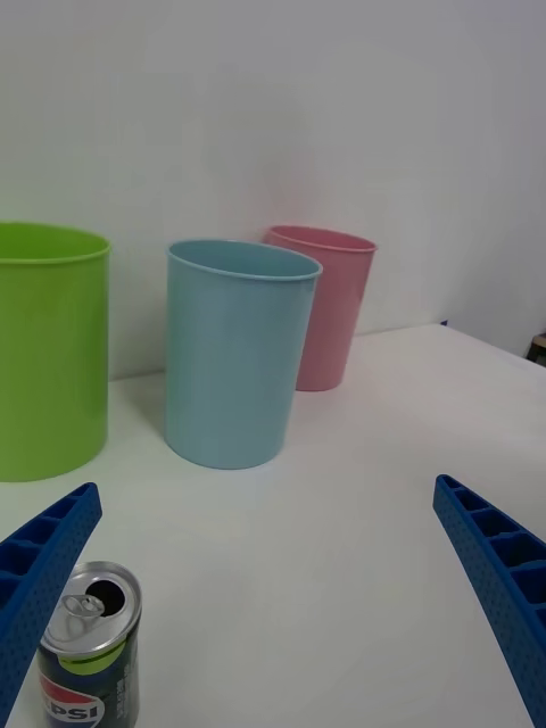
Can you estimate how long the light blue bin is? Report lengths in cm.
26.9

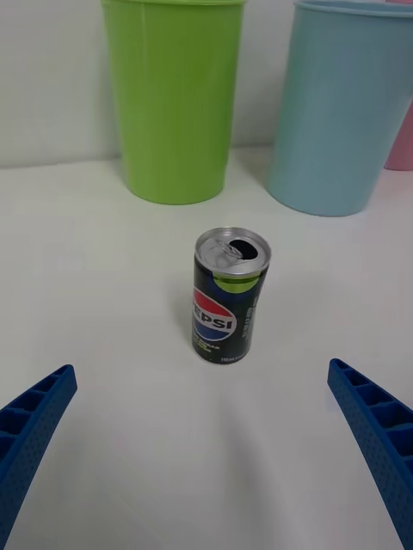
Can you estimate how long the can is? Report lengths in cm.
10.9

